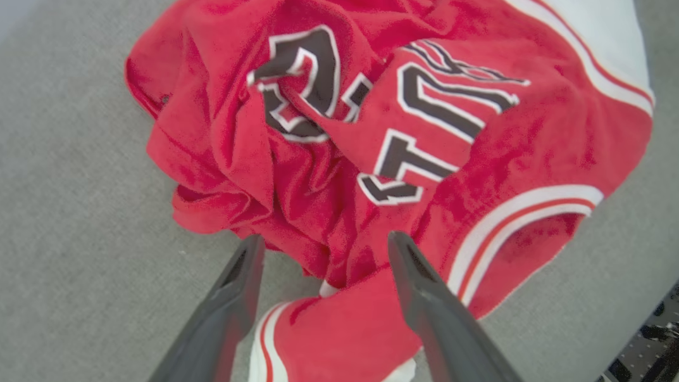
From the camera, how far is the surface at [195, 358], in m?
roughly 0.059 m
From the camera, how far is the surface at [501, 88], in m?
roughly 0.137 m
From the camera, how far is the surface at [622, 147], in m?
roughly 0.191 m
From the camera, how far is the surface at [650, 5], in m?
roughly 0.218 m
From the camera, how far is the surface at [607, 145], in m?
roughly 0.184 m
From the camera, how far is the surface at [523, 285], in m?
roughly 0.212 m
